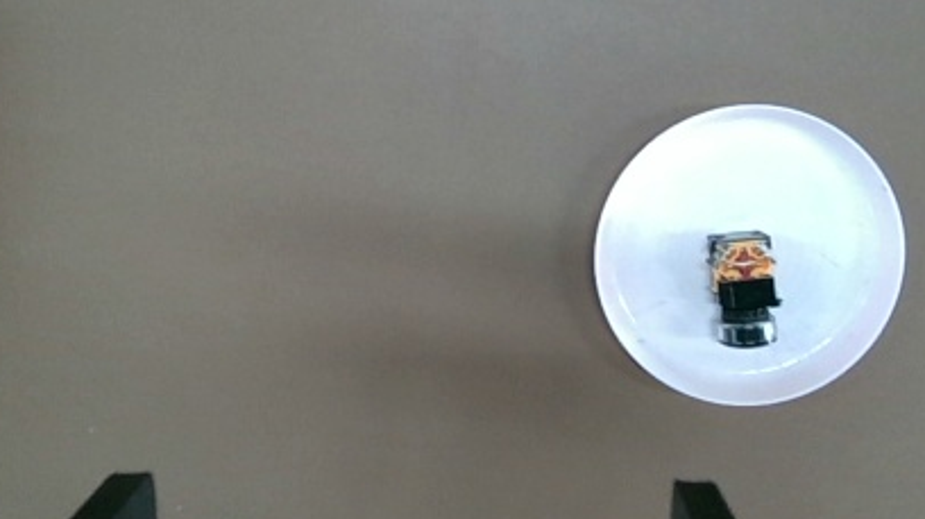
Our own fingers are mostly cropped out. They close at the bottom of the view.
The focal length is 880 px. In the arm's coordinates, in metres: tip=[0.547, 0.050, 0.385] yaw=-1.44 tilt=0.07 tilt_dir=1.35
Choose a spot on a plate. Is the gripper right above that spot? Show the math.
Plate: at (769, 168)
Where the gripper would land: (496, 219)
Offset right in the image ≈ 0.166 m
Offset up in the image ≈ 0.031 m
Image right, in the arm's axes = (cos(yaw), sin(yaw)) = (cos(-1.44), sin(-1.44)) = (0.130, -0.991)
Image up, in the arm's axes = (-sin(yaw), cos(yaw)) = (0.991, 0.130)
Move = offset right × image right + offset up × image up = 0.166 × (0.130, -0.991) + 0.031 × (0.991, 0.130) = (0.052, -0.160) m
New position = tip + move = (0.547, 0.050) + (0.052, -0.160) = (0.599, -0.110) m
Length of the move = √(0.052² + (-0.160)²) = 0.168 m
Lined up (within 0.02 m)? 0.168 ≥ 0.02, so no
